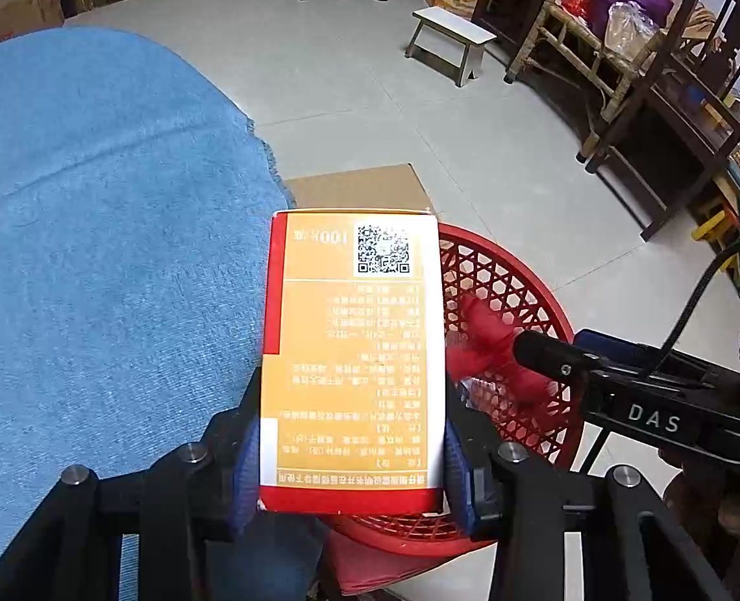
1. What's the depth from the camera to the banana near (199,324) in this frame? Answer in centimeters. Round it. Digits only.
no banana in this image
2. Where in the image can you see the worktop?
(56,220)
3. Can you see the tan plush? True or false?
false
